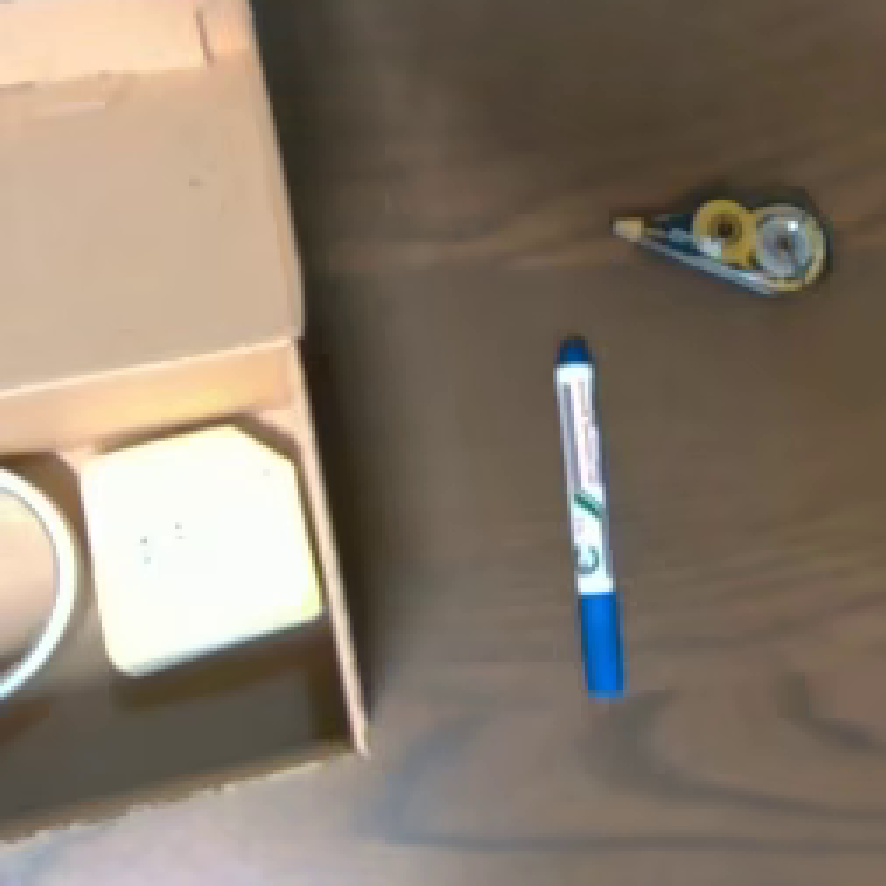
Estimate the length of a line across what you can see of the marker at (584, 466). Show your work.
Real span ~ 14.7 cm
Endpoints: (571, 337), (607, 696)
Span in pixels = sqrt((607 - 571)**2 + (696 - 337)**2) = 361 px
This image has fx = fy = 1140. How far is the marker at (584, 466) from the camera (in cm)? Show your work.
Depth = focal length * real span / span in pixels = 1140 * 14.7 / 361 = 46.4 cm
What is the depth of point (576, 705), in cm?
45.0
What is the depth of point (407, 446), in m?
0.472
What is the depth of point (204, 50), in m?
0.441
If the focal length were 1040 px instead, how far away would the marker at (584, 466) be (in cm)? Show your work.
Depth = focal length * real span / span in pixels = 1040 * 14.7 / 361 = 42.3 cm
